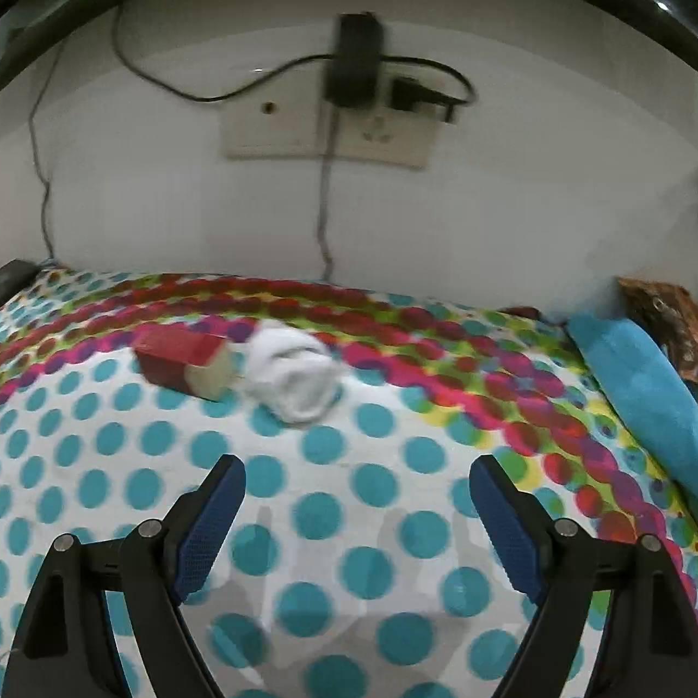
Input: open gripper how much for the white balled cloth in cm? Just the number.
Output: 5.8
Input: Say the depth of the white balled cloth. Measure in cm. Just the number.
Output: 16.8
Input: What's the z-distance of the dotted tablecloth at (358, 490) from the camera in cm? Just the number.
Output: 15.5
Input: How far does the small red box at (179, 362) sit from the dotted tablecloth in cm? Just the number.
Output: 12.0
